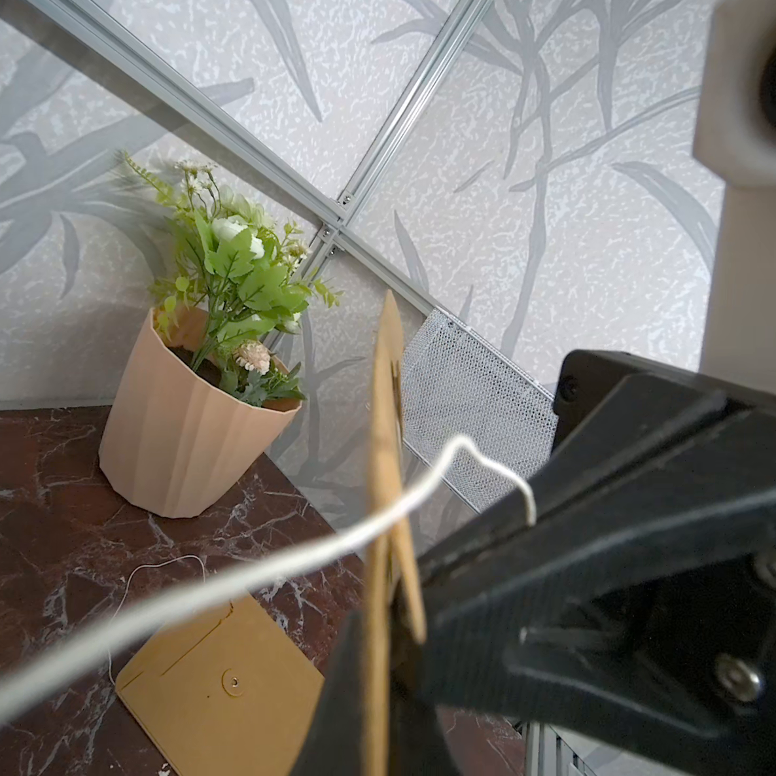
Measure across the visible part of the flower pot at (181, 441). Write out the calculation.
Physical size ≈ 16.0 cm
Edge pixels: (117, 392), (244, 470)
Size in the image = √((244 - 117)² + (470 - 392)²) = 149 px
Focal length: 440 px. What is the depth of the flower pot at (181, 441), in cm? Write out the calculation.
Distance from the camera = focal length · physical size / size in the image = 440 · 16.0 / 149 = 47.2 cm
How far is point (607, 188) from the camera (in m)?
0.66
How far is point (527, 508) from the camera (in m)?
0.08
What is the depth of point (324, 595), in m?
0.59
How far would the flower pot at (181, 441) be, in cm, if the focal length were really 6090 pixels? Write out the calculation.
Distance from the camera = focal length · physical size / size in the image = 6090 · 16.0 / 149 = 654.0 cm
